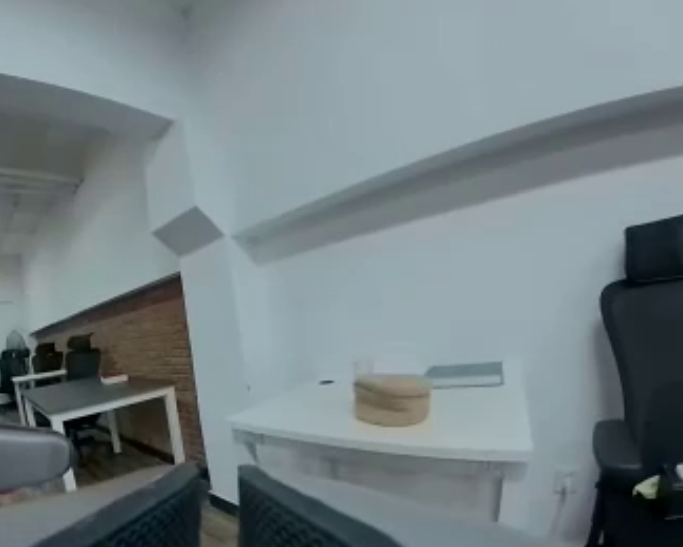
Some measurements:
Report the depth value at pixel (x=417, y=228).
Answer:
~124.1cm
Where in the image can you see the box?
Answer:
(x=394, y=398)
